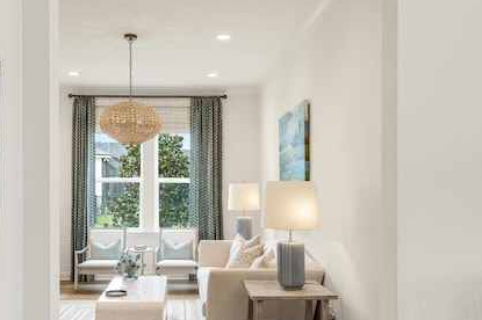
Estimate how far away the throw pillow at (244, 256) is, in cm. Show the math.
Edges: (227, 263), (262, 253)
Actual span ~ 34.3 cm
Span in the image = sqrt((262 - 227)**2 + (263 - 253)**2) = 36 px
Focal length ~ 450 px
Distance from the camera = focal length * actual span / span in the image = 450 * 34.3 / 36 = 428.7 cm
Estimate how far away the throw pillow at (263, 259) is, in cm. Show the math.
Edges: (251, 264), (276, 264)
Actual span ~ 21.1 cm
Span in the image = 276 - 251 = 25 px
Distance from the camera = focal length * actual span / span in the image = 450 * 21.1 / 25 = 379.8 cm
